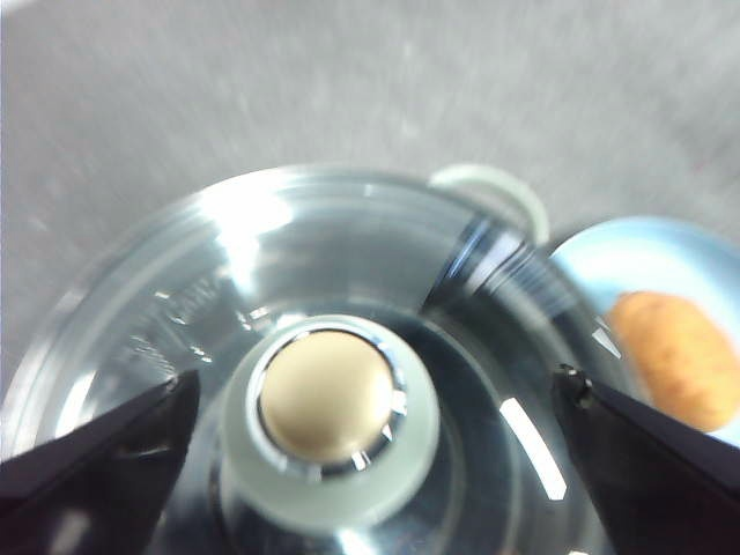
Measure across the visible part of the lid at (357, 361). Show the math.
Actual size ≈ 24.5 cm
Edges: (25, 359), (617, 363)
Apparent size = √((617 - 25)² + (363 - 359)²) = 592 px
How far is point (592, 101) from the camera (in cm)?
47.1
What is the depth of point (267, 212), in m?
0.255
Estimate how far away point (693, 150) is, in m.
0.449
